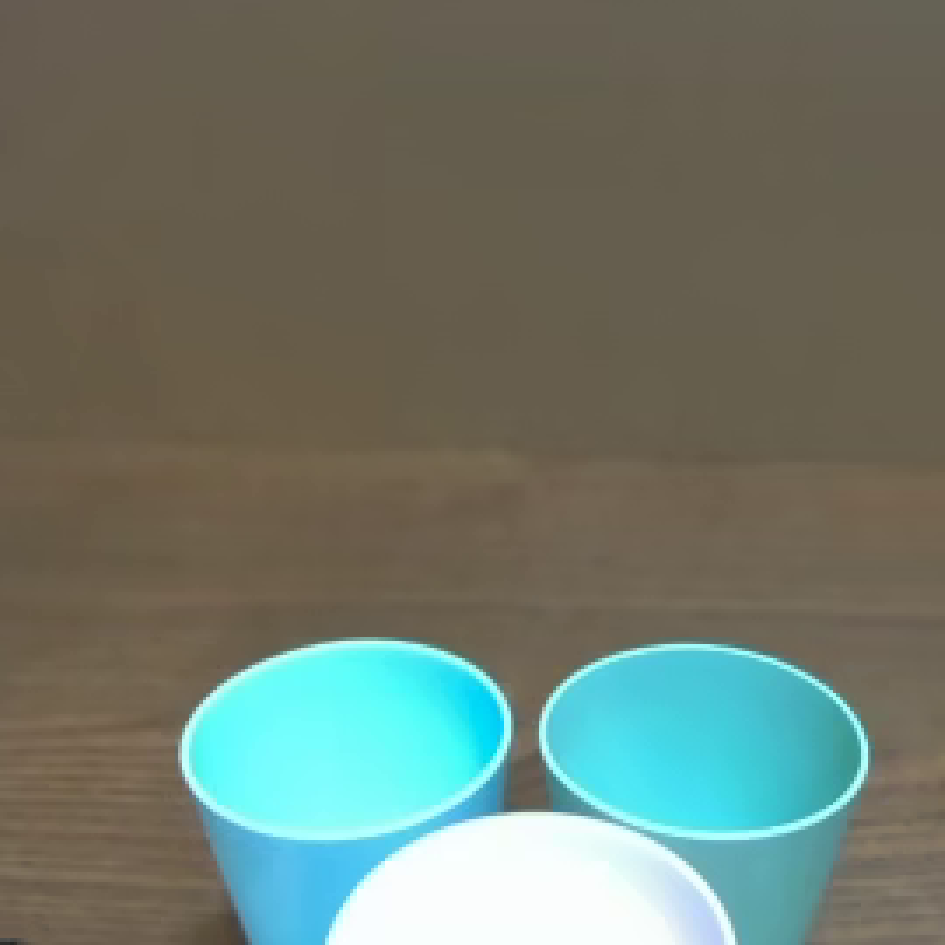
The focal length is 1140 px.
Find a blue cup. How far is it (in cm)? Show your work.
Location: (348, 740)
Endpoints: (238, 912), (425, 649)
Size in the image = √((425 − 238)² + (912 − 649)²) = 323 px
Physical size ≈ 7.8 cm
Depth = focal length × physical size ÷ size in the image = 1140 × 7.8 ÷ 323 = 27.5 cm
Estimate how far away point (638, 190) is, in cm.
54.6
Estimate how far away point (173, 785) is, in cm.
37.7
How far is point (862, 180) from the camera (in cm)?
54.2
